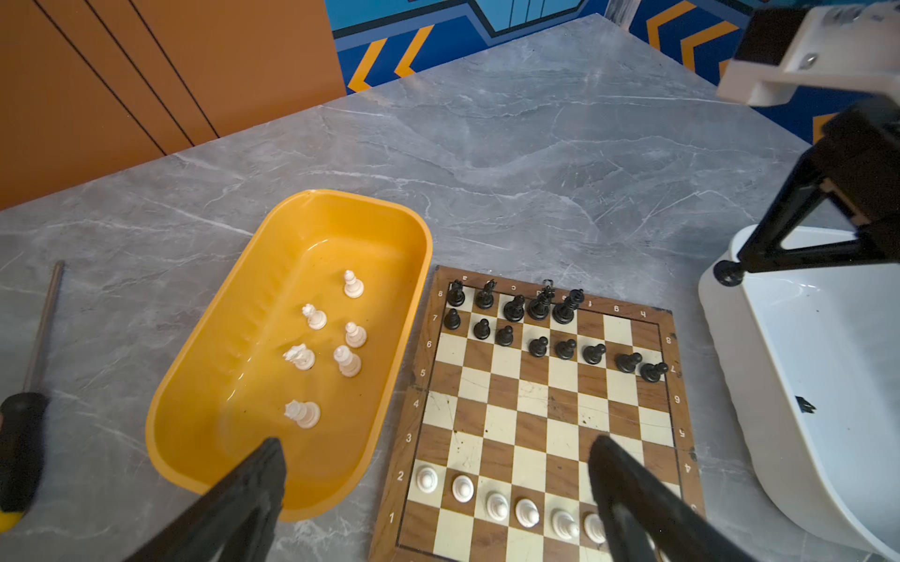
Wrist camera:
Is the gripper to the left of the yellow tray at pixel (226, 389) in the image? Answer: No.
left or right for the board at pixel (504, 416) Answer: right
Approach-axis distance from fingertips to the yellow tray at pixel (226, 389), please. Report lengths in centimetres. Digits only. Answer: 15.0
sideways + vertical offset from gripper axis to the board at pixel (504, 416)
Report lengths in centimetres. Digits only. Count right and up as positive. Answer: (5.8, -13.1)
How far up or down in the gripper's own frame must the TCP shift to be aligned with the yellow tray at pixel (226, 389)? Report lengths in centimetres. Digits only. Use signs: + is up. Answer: -12.3
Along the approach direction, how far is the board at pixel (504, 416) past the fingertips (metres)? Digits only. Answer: 0.126
